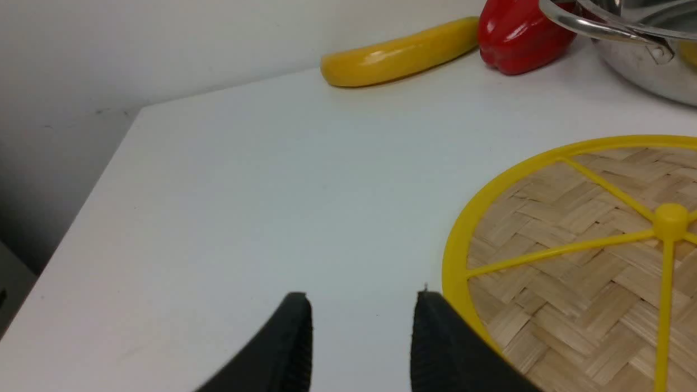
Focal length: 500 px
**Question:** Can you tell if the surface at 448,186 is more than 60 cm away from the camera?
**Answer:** no

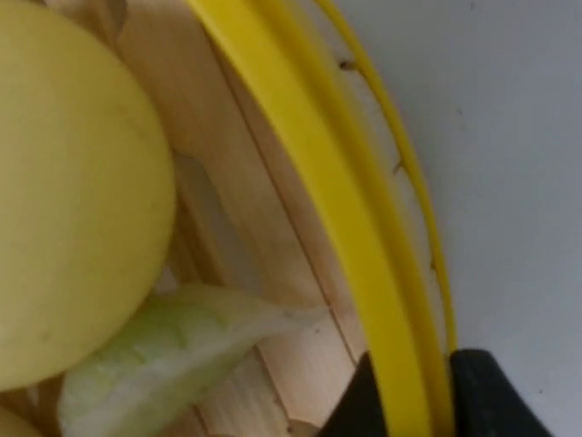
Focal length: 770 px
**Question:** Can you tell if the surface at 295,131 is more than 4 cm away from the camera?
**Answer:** yes

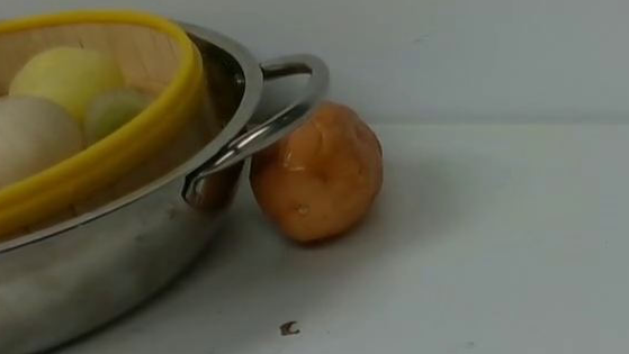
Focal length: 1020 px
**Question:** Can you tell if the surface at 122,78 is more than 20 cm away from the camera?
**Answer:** yes

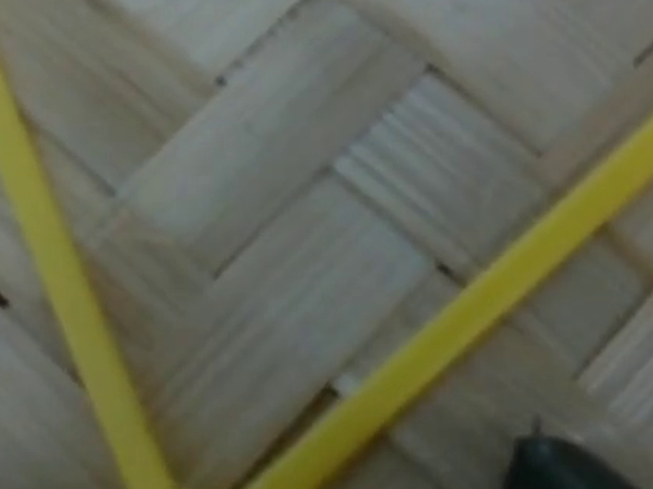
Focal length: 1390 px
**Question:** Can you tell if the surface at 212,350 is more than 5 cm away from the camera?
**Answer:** yes

